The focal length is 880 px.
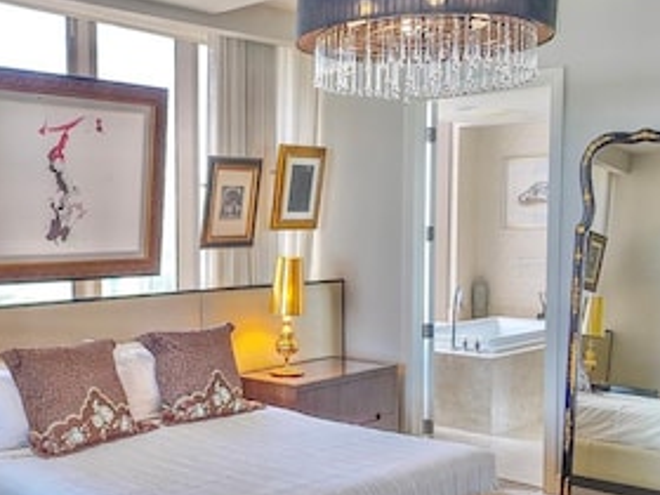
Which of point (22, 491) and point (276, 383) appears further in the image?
point (276, 383)

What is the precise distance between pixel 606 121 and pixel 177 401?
2.69 meters

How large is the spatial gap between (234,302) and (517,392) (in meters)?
2.55

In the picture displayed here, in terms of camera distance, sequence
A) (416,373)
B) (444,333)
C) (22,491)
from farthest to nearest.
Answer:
(444,333) → (416,373) → (22,491)

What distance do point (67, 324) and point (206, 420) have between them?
840mm

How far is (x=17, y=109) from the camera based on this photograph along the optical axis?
4.02m

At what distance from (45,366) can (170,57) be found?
2243 mm

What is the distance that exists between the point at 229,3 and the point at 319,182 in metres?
1.37

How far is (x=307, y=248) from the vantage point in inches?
231

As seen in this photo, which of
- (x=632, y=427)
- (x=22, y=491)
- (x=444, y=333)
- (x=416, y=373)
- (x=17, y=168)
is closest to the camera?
(x=22, y=491)

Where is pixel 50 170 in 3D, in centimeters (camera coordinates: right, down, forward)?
(-138, -39, 421)

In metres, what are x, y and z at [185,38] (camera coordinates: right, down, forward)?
(-0.85, -1.22, 5.12)

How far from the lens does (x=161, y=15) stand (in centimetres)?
477

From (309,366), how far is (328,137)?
1519 mm

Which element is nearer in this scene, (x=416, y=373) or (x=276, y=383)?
(x=276, y=383)

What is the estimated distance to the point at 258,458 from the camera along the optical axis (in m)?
3.47

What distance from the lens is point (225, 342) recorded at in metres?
4.50

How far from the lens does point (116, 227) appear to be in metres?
4.57

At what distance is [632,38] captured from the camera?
16.0 ft

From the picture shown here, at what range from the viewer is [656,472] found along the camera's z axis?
15.7 feet

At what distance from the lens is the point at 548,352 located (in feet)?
16.8

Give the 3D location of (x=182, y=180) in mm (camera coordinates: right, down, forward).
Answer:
(-872, -399, 5148)

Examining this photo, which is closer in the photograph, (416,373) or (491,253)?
(416,373)
